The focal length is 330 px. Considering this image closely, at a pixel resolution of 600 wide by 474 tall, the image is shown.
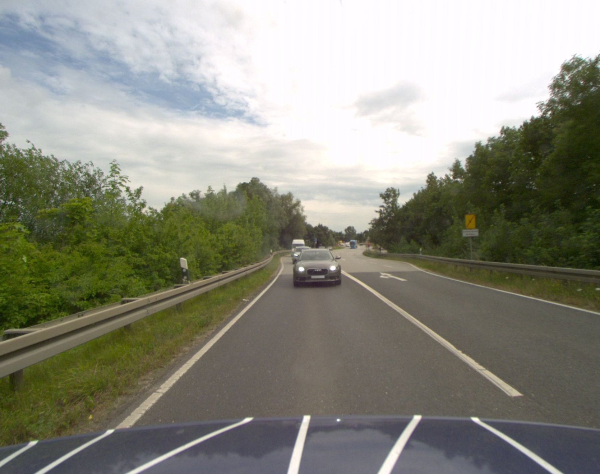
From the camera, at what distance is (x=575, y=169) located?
18995 millimetres

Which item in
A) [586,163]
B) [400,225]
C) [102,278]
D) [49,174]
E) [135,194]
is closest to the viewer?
[102,278]

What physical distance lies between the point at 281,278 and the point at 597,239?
42.4 feet

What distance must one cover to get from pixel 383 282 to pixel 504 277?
14.8 feet

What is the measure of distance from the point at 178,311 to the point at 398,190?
4989cm

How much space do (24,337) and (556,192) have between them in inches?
928

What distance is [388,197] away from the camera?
52.7 meters

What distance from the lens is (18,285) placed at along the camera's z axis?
19.7ft

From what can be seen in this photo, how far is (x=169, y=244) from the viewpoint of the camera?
1078 cm

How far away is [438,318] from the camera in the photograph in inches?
275

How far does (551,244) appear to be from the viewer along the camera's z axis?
41.4 feet

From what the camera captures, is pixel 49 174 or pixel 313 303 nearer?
pixel 313 303

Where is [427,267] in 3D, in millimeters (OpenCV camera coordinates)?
(8267, 2004, 20896)

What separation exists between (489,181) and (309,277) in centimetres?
2152

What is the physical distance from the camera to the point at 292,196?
77.4 m

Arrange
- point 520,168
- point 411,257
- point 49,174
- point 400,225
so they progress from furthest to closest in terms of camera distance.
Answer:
1. point 400,225
2. point 411,257
3. point 520,168
4. point 49,174

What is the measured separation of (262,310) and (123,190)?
19.8 feet

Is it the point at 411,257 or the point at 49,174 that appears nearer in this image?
the point at 49,174

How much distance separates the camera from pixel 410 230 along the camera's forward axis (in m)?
62.0

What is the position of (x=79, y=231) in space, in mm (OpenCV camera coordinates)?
(-6752, -138, 10225)

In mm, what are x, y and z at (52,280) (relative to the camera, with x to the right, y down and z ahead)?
(-4967, 884, 6667)

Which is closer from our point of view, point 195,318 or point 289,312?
point 195,318

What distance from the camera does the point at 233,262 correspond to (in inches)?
724
